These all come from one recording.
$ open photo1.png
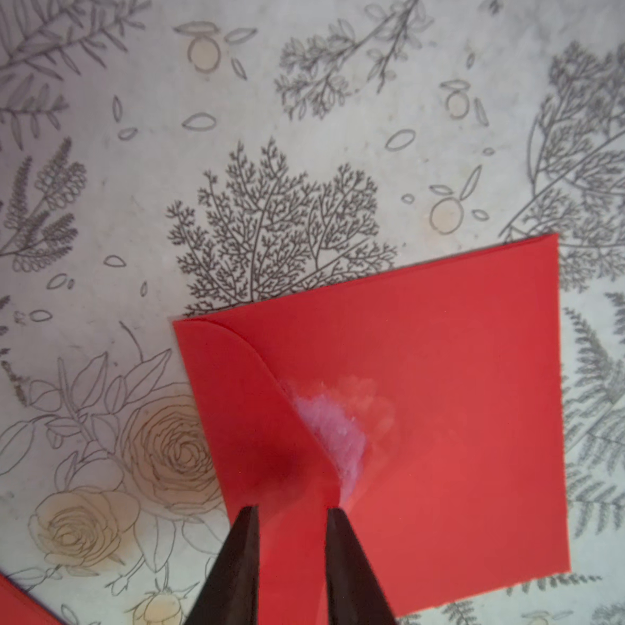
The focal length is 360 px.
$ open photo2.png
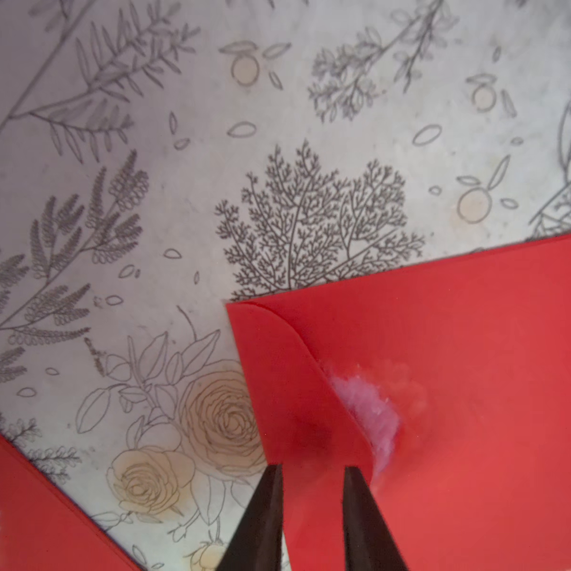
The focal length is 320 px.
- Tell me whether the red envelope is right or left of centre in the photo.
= right
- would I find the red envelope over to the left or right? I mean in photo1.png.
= right
